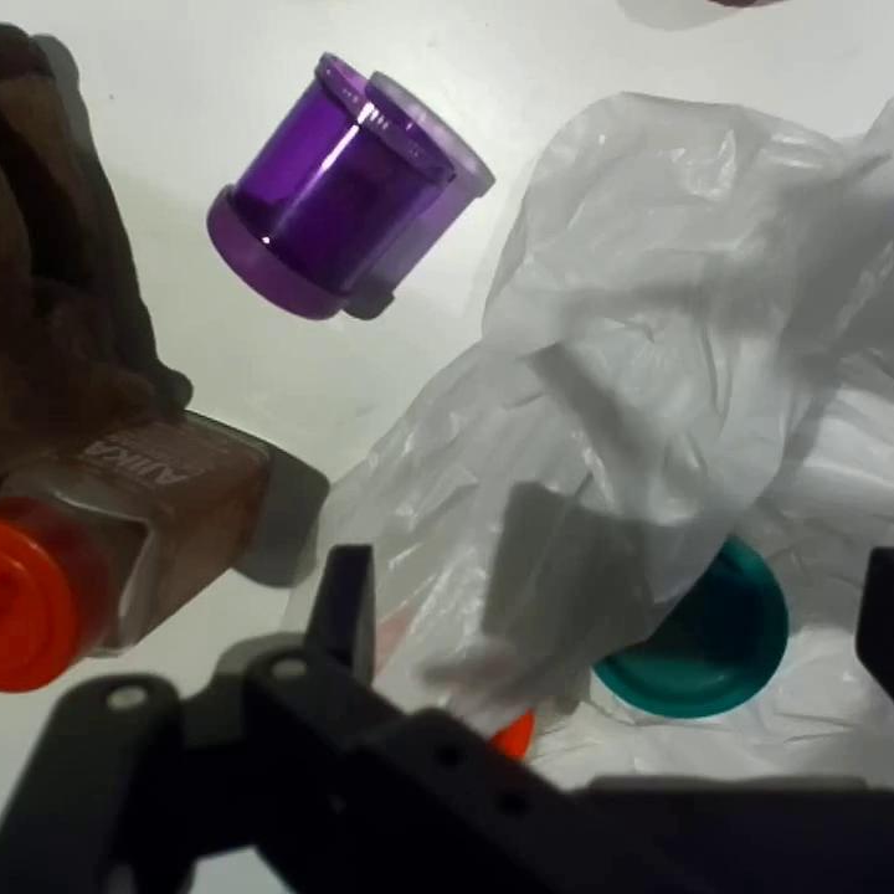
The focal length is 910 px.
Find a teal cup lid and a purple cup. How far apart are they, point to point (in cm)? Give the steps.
Teal cup lid: at (686, 674), depth ≈ 23.2 cm
Purple cup: at (349, 171), depth ≈ 23.3 cm
Offset in the image plane ≈ 15.4 cm
Depth offset = 23.3 - 23.2 = 0.1 cm
Total distance = √(offset in the image plane² + depth offset²) = √(15.4² + 0.1²) = 15.4 cm
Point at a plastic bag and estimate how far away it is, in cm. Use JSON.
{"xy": [857, 345], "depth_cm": 24.2}
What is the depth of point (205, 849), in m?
0.114
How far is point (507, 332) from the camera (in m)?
0.238
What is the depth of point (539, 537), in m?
0.202
